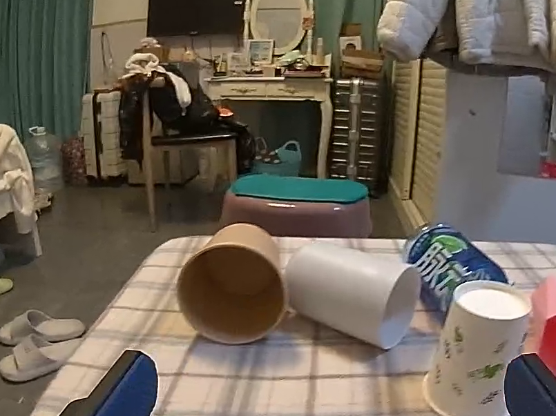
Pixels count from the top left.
the plain white cup at pixel (x=366, y=296), width
(in cm) Answer in a sentence.
To fit around the plain white cup at pixel (x=366, y=296), the fingers should spread 7 centimeters.

How far away from the viewer does the beige cup at pixel (x=232, y=296) sit? (in cm) Answer in a sentence.
The estimated depth of the beige cup at pixel (x=232, y=296) from the camera is 40 centimeters.

Please estimate the real-world length of the plain white cup at pixel (x=366, y=296), taking its longest visible dimension. (in cm) Answer in a sentence.
The true length of the plain white cup at pixel (x=366, y=296), not its pixel size, is 12 centimeters.

Depth estimate for the plain white cup at pixel (x=366, y=296), please. (in cm) Answer in a sentence.
The plain white cup at pixel (x=366, y=296) lies at roughly 32 centimeters from the camera.

Please estimate how far the plain white cup at pixel (x=366, y=296) lies from the beige cup at pixel (x=232, y=296). (in cm) Answer in a sentence.
The vector from the plain white cup at pixel (x=366, y=296) to the beige cup at pixel (x=232, y=296) has a length of 14 centimeters.

